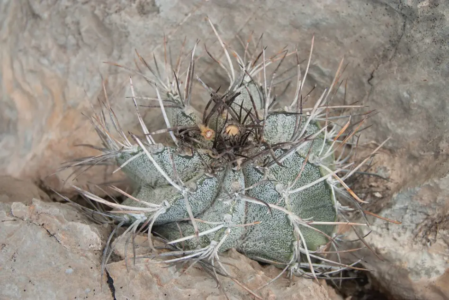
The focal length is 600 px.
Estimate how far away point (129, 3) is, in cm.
39.0
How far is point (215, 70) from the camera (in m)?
0.408
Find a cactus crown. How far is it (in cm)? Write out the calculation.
Location: (237, 168)
Opposite edges: (78, 163), (363, 201)
Span in pixels = sqrt((363 - 78)^2 + (201 - 163)^2) = 288 px
Real span ≈ 15.5 cm
Distance = focal length * real span / span in pixels = 600 * 15.5 / 288 = 32.3 cm
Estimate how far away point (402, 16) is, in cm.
35.0
